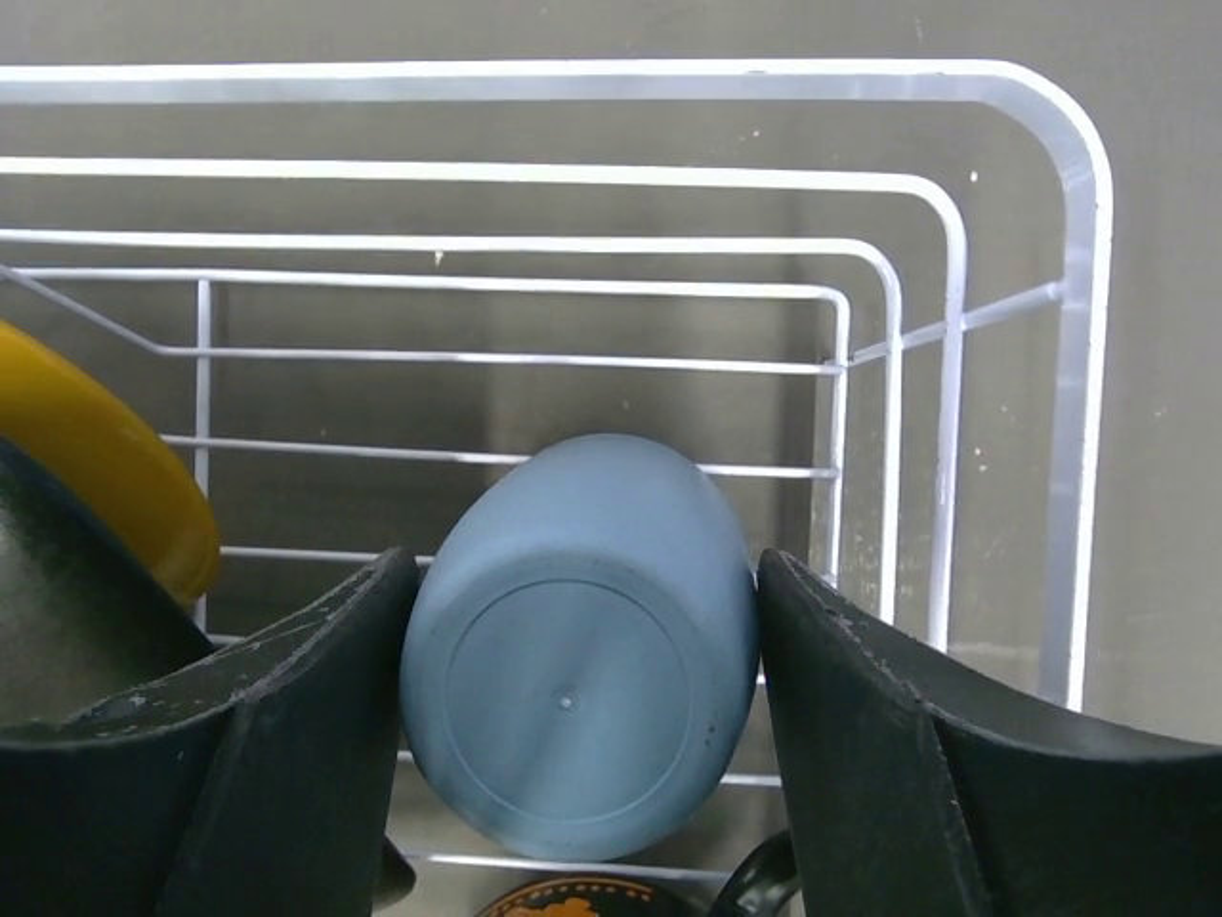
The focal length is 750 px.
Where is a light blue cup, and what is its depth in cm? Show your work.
Pixel: (583, 650)
Endpoints: (405, 648), (757, 648)
Size in the image = 757 - 405 = 352 px
Actual size: about 5.4 cm
Distance = focal length * actual size / size in the image = 750 * 5.4 / 352 = 11.5 cm
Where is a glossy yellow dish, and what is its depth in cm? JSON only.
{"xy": [69, 425], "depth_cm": 16.3}
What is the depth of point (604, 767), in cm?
11.0
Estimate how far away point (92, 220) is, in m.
0.253
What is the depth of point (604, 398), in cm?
23.8
